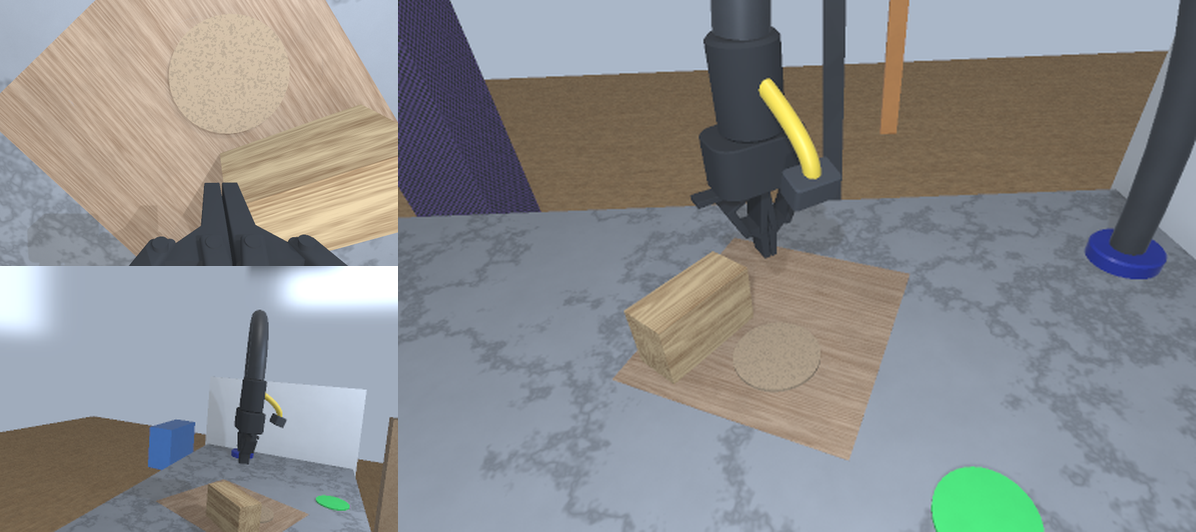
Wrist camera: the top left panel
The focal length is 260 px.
In which direction and by how much should the end effector translate sideways to align with the block @ column 325, row 178? Reply in plain English. -> Laterally, the block @ column 325, row 178 lies away from the gripper tips by 67 millimeters to the right.
At what distance from the camera does the block @ column 325, row 178 appear? Reply in plain English. -> The camera sees the block @ column 325, row 178 at a depth of 156 millimeters.
